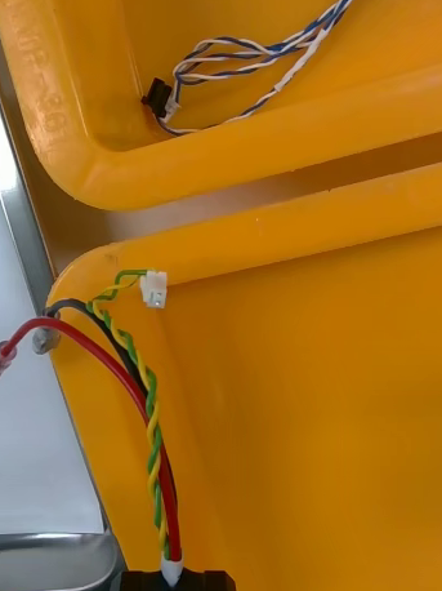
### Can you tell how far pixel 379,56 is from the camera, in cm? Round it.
18 centimeters

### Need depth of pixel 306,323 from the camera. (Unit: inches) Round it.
8 inches

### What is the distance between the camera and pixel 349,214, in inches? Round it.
5 inches

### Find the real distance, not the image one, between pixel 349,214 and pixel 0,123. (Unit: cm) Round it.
12 centimeters

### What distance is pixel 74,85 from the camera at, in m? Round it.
0.13 meters

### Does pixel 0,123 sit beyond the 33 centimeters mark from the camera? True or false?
false

